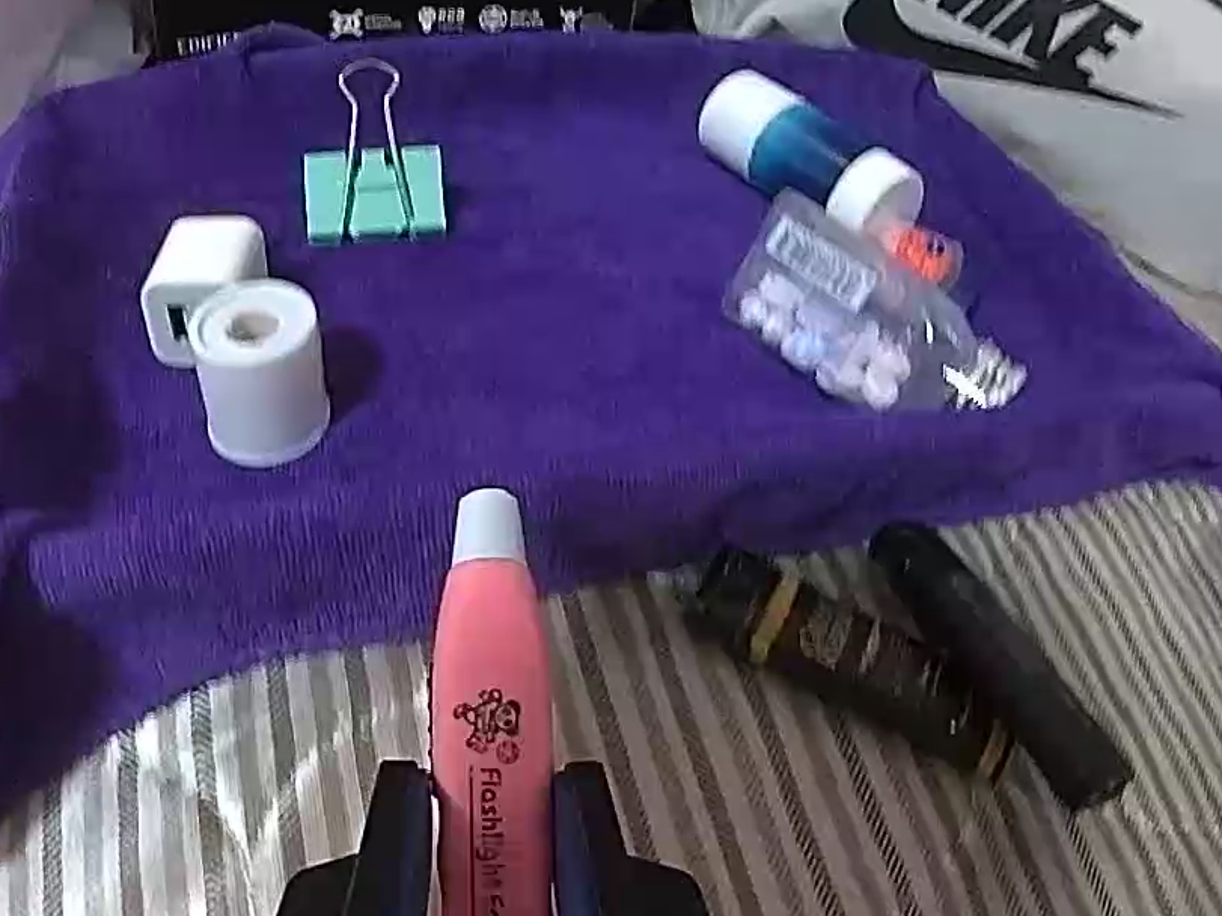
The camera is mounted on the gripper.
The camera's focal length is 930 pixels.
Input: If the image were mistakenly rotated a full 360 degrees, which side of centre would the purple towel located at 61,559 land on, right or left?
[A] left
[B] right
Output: [A]
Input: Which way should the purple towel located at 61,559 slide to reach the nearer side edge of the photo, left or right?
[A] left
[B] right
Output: [A]
